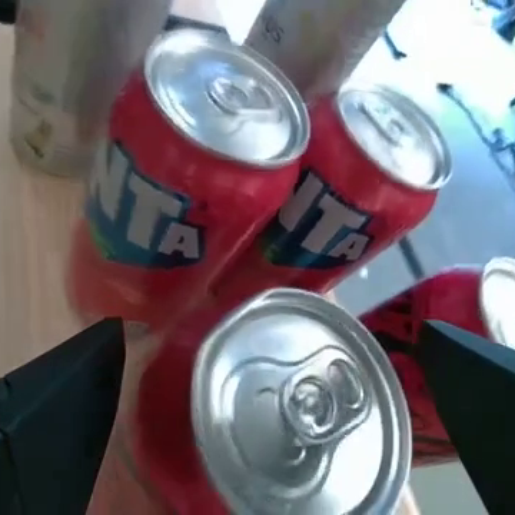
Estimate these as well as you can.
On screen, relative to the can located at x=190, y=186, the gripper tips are lower.
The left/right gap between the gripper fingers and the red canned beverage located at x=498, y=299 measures 7 cm right.
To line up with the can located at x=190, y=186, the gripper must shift left.
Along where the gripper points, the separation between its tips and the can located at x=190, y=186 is 3 cm.
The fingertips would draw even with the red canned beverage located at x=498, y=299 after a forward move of 4 cm.
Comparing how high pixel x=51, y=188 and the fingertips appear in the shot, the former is higher.
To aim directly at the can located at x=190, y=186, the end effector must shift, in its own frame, up.
